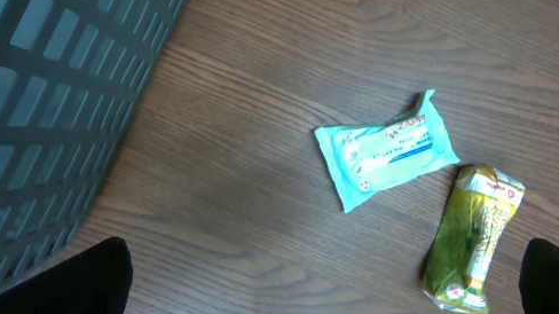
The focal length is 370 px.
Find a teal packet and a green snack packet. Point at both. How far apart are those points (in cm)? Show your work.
Teal packet: pixel (378, 156), depth ≈ 35.0 cm
Green snack packet: pixel (487, 194), depth ≈ 34.1 cm
Offset in the image plane ≈ 10.5 cm
Depth offset = 35.0 - 34.1 = 0.9 cm
Straight-line distance = √(offset in the image plane² + depth offset²) = √(10.5² + 0.9²) = 10.5 cm
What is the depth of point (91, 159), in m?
0.30
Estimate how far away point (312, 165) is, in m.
0.37
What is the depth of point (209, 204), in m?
0.36
